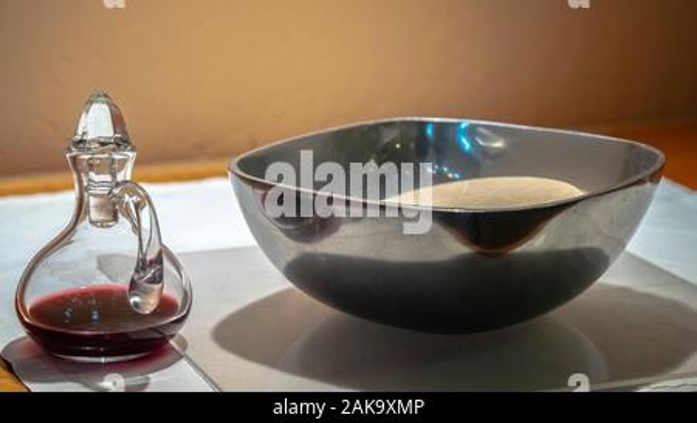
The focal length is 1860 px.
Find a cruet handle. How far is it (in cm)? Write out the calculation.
Pixel: (146, 245)
Opposite edges: (132, 182), (152, 310)
Span in pixels = √((152 - 132)² + (310 - 182)²) = 130 px
Actual span ≈ 5.5 cm
Distance from the camera = focal length × actual span / span in pixels = 1860 × 5.5 / 130 = 78.7 cm
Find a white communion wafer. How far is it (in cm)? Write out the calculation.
Pixel: (490, 192)
Opposite edges: (386, 200), (581, 189)
Span in pixels = √((581 - 386)² + (200 - 189)²) = 195 px
Actual span ≈ 8.9 cm
Distance from the camera = focal length × actual span / span in pixels = 1860 × 8.9 / 195 = 84.9 cm
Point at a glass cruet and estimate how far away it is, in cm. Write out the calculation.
Pixel: (106, 257)
Opposite edges: (103, 360), (109, 96)
Span in pixels = √((109 - 103)² + (360 - 96)²) = 264 px
Actual span ≈ 11.4 cm
Distance from the camera = focal length × actual span / span in pixels = 1860 × 11.4 / 264 = 80.3 cm
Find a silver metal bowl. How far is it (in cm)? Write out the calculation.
Pixel: (456, 242)
Opposite edges: (251, 230), (645, 211)
Span in pixels = √((645 - 251)² + (230 - 211)²) = 394 px
Actual span ≈ 16.8 cm
Distance from the camera = focal length × actual span / span in pixels = 1860 × 16.8 / 394 = 79.3 cm
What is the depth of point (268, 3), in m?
1.242
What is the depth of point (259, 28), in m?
1.248
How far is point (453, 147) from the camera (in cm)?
97.1
